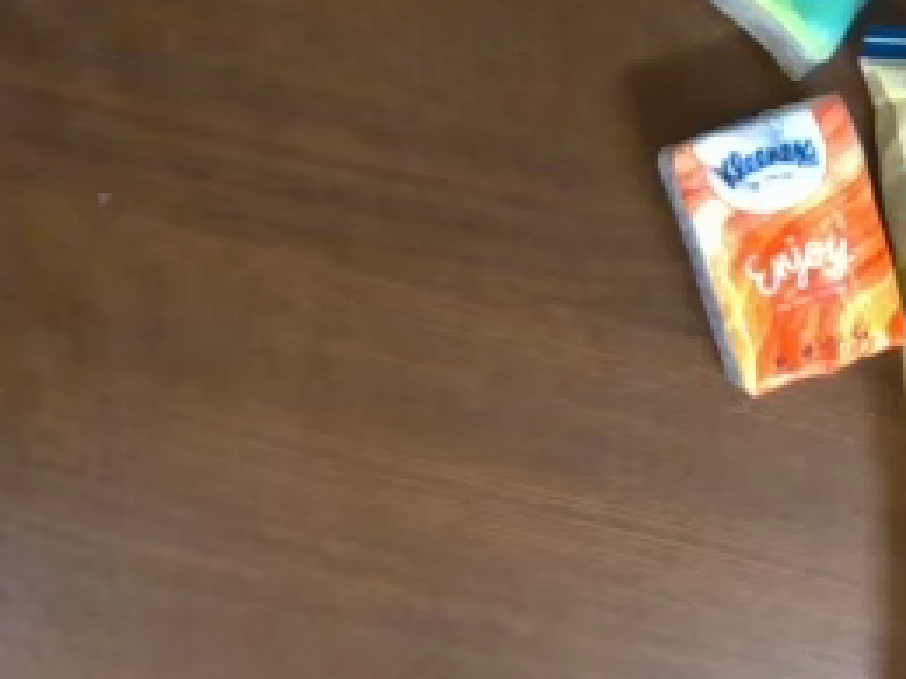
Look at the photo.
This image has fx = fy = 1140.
- what sideways direction should the orange pack near [771, 190] move in to be centred in the image horizontally?
A. right
B. left
- B. left
- Is the orange pack near [771, 190] thinner than 3.9 cm in width?
A. No
B. Yes
- A. No
